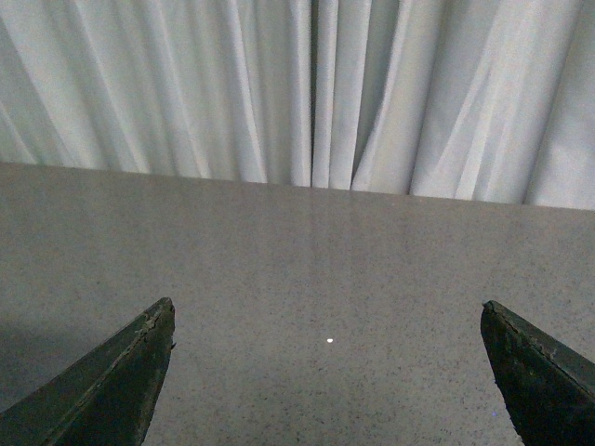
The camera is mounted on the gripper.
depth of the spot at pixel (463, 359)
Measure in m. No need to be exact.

roughly 0.35 meters

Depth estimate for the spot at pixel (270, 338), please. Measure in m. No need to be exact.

roughly 0.39 meters

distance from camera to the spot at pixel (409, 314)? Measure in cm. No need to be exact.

roughly 41 centimeters

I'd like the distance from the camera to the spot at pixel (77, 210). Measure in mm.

roughly 645 millimeters

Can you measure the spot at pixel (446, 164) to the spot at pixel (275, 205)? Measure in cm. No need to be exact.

roughly 29 centimeters

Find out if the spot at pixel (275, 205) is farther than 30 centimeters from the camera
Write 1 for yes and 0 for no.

1

